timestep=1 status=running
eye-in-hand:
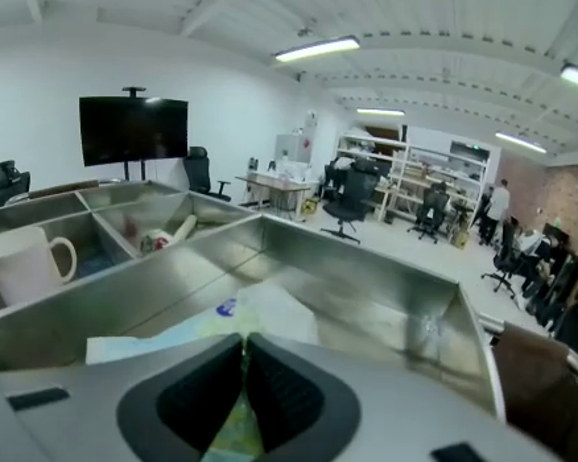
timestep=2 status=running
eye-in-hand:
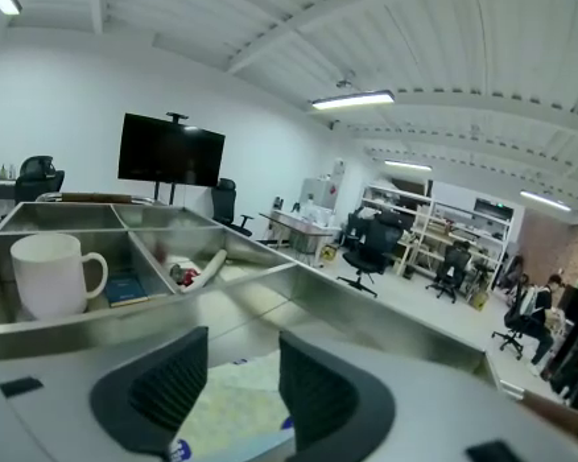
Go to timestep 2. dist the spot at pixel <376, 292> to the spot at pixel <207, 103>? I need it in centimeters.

408 cm

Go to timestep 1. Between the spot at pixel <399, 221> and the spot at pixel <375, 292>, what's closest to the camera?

The spot at pixel <375, 292>

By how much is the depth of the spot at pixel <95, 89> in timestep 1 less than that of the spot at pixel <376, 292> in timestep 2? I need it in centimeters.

184 cm

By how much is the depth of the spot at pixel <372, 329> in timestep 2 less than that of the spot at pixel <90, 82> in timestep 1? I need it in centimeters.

107 cm

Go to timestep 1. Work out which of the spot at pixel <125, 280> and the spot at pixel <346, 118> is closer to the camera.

The spot at pixel <125, 280>

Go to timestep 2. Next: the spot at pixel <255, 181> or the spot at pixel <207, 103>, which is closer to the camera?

The spot at pixel <207, 103>

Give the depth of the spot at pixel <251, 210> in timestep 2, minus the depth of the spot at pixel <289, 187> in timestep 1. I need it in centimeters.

101 cm

